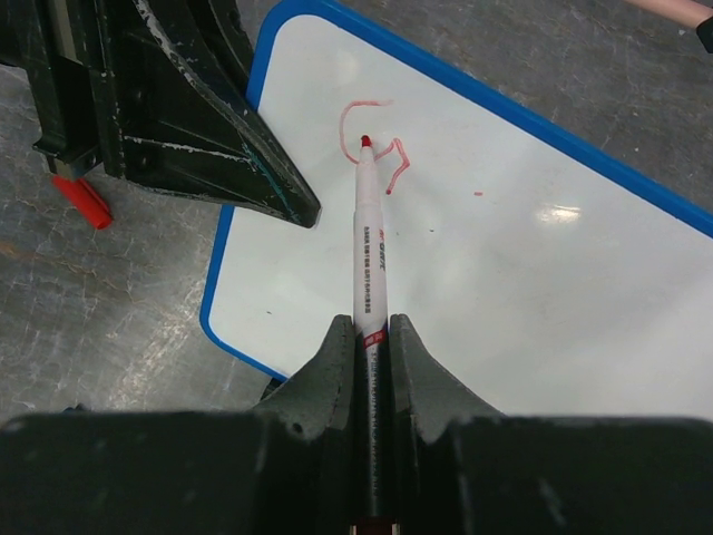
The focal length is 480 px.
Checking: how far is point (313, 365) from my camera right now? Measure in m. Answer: 0.102 meters
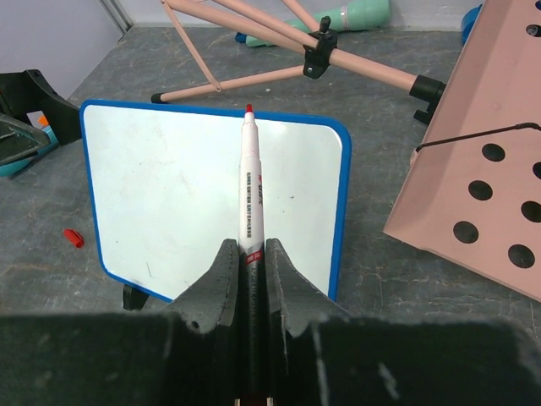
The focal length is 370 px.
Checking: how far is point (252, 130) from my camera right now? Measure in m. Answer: 0.168 meters
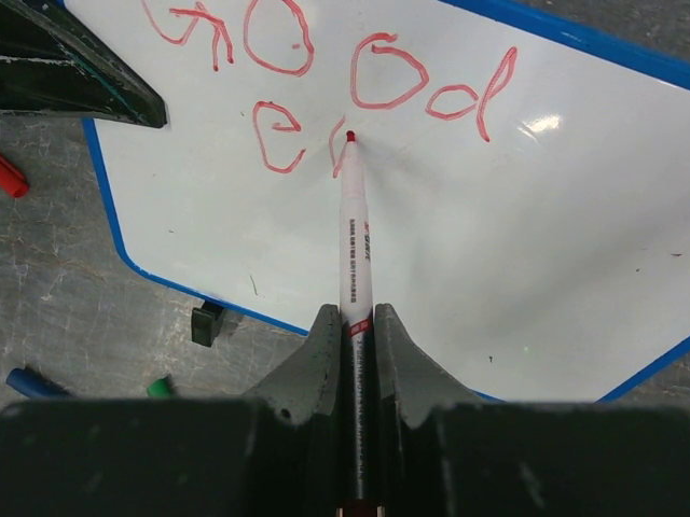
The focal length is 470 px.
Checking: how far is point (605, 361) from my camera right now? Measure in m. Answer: 0.224 meters
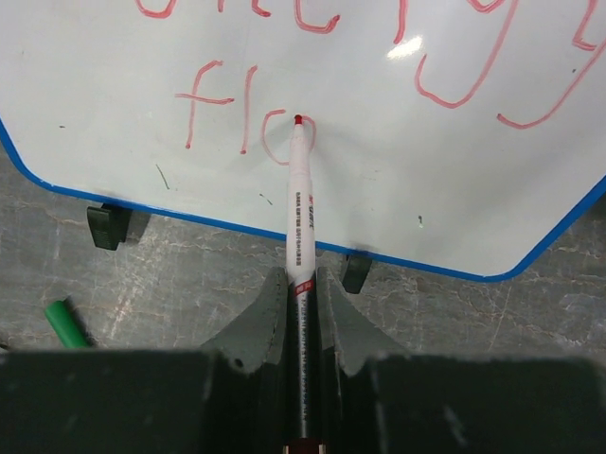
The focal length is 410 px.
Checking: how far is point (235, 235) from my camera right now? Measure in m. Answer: 0.268 meters
